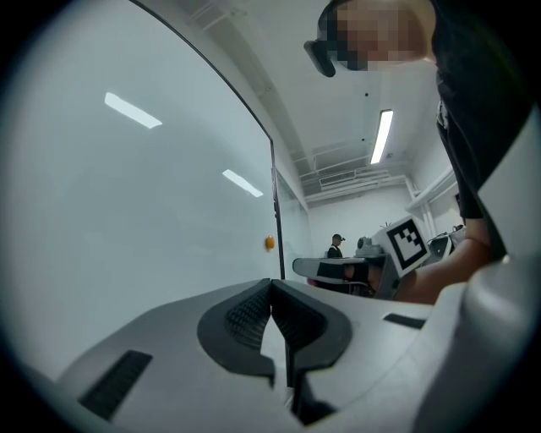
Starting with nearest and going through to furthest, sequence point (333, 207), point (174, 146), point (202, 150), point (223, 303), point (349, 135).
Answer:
point (223, 303) < point (174, 146) < point (202, 150) < point (349, 135) < point (333, 207)

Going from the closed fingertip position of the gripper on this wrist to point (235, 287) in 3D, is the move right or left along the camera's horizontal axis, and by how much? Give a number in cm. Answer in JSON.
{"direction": "left", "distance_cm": 3.4}

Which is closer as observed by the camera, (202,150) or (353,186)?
(202,150)

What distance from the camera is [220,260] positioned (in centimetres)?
16.1

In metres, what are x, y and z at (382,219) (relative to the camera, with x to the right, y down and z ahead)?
(2.945, 0.073, 2.755)

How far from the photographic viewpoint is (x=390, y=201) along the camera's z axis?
2.771 meters

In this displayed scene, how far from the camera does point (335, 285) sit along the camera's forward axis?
18.1 centimetres

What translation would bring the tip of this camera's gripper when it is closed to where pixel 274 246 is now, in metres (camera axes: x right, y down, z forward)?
(-0.001, 0.016, 0.183)

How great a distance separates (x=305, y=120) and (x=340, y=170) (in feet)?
5.937

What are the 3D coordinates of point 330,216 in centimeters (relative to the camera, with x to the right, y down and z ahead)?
(169.3, -1.7, 342.7)

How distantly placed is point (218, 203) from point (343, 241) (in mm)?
3555

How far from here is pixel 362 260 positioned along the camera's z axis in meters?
0.146

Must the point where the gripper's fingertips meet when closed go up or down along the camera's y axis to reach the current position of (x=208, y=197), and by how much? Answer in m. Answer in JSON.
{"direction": "up", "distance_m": 0.080}

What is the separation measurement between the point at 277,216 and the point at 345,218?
3.505 metres

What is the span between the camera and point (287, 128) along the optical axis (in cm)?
217.0

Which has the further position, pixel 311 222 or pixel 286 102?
pixel 311 222

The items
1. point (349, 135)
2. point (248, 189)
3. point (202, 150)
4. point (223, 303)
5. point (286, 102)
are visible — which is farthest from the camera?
point (349, 135)

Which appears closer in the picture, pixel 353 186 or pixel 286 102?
pixel 286 102

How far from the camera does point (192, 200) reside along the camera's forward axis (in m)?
0.141

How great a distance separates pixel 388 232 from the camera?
125mm

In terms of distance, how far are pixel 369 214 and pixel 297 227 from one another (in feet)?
7.888

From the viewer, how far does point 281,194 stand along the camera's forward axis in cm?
167.0

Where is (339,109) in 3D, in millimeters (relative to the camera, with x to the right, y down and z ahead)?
(1175, -1854, 1661)

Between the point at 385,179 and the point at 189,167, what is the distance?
155.73 inches

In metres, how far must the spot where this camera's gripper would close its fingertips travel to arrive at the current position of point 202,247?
0.098

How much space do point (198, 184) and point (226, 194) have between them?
5.1cm

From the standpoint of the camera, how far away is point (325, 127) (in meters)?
2.027
